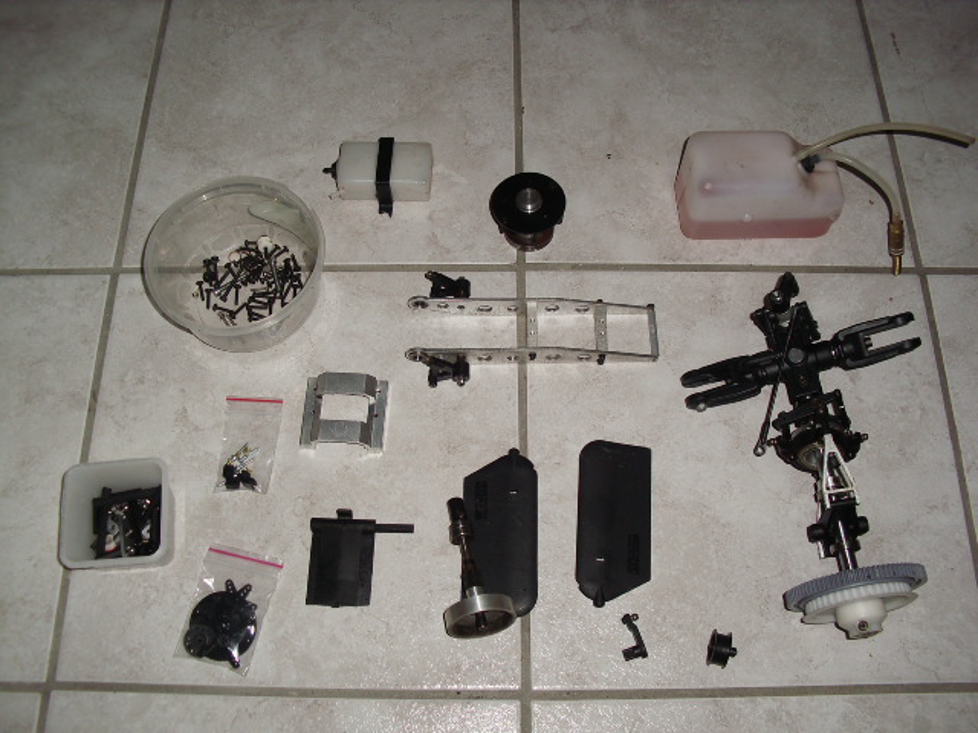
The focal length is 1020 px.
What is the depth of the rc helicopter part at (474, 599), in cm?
66.0
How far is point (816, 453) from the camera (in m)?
0.620
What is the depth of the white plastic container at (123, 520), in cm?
65.9
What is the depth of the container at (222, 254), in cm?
73.7
